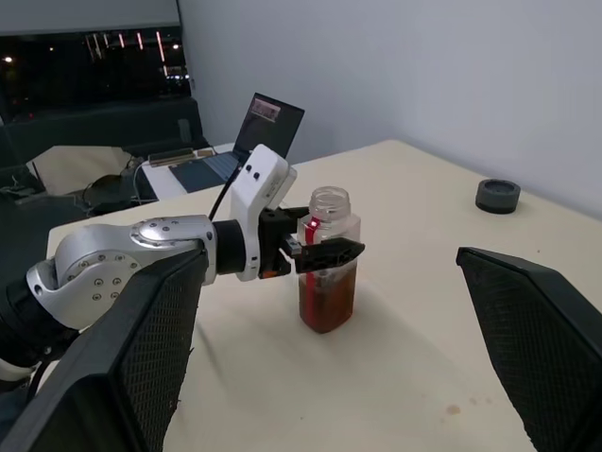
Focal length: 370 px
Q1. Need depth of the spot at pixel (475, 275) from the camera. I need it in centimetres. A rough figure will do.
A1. Roughly 9 cm.

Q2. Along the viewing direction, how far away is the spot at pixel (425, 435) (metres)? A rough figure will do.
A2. About 0.31 m.

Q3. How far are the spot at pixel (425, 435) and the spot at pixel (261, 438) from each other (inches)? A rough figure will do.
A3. ~5 in

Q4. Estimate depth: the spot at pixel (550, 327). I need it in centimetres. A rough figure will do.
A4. The spot at pixel (550, 327) sits about 7 cm away.

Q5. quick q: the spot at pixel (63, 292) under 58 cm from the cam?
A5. Yes.

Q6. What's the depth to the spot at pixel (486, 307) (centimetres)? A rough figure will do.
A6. 9 cm from the camera.

